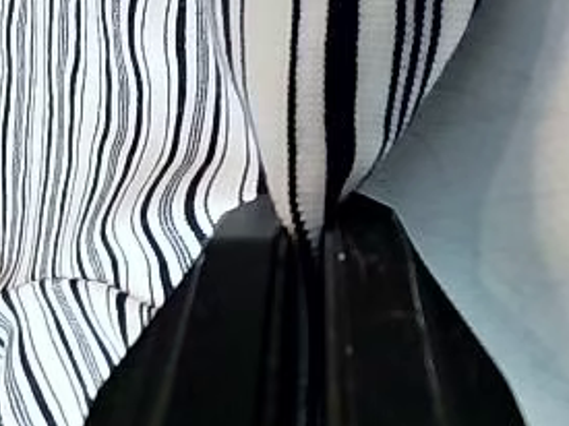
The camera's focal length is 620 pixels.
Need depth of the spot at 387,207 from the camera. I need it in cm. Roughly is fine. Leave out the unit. 8
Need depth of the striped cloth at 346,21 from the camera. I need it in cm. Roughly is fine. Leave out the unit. 8
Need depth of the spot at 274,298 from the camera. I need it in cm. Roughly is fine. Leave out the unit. 7
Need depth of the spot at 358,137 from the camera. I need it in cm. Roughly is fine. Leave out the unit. 8
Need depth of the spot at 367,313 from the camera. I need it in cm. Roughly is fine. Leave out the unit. 7
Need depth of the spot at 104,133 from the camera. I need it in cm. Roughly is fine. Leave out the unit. 16
